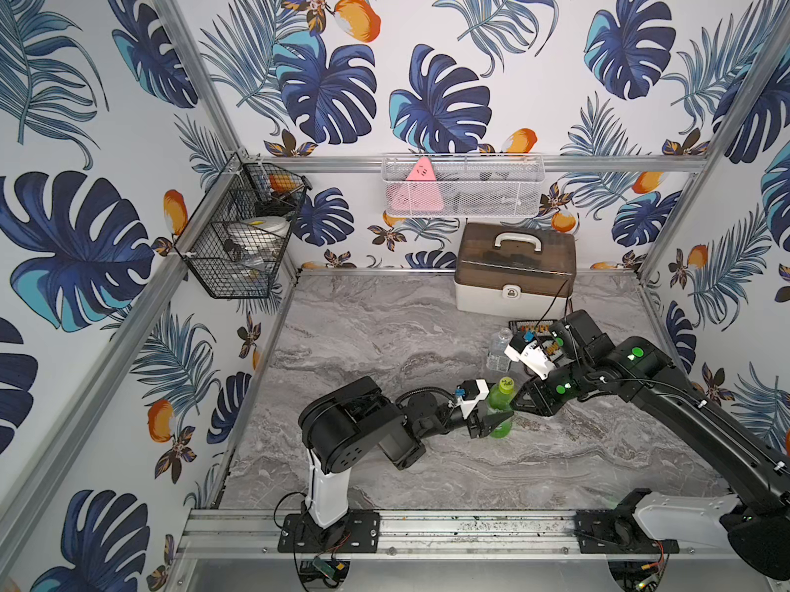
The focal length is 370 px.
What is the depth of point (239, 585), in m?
1.107
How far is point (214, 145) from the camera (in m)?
0.873
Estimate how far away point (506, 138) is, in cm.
92.1
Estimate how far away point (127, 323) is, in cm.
60.9
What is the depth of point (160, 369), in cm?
69.4
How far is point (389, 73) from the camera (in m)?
0.808
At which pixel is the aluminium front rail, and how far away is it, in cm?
(479, 533), 77.2 cm
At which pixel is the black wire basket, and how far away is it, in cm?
(234, 244), 84.1 cm
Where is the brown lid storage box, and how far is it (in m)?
(500, 270), 0.968 m
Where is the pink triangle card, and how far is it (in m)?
(420, 192), 0.920 m
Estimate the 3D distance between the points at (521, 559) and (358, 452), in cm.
47.0
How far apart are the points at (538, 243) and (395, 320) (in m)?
0.474
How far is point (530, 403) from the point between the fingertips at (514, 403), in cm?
3.0
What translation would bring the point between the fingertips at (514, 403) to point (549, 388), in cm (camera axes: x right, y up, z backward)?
4.4, 4.8, 8.9
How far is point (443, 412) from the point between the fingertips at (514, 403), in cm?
15.0
